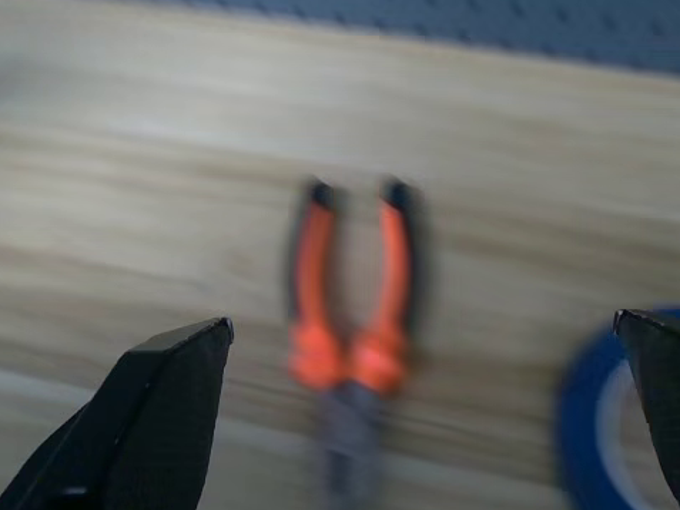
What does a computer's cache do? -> It keeps frequently used data close at hand so it can be accessed faster.
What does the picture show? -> A blurry view of pliers with orange and black handles and a blue ring-shaped roll on a wood-grain surface, with dark gripper fingers at the edges.
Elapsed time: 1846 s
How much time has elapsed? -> The elapsed time is 1846 seconds.
Compare the depth of the surface at 66,398 and the surface at 489,39. Which is farther? Reply in plain English. -> I think the surface at 489,39.
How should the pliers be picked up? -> Grip them around the handles near the joint, keeping both handles together so they don't swing open.
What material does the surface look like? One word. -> Wood
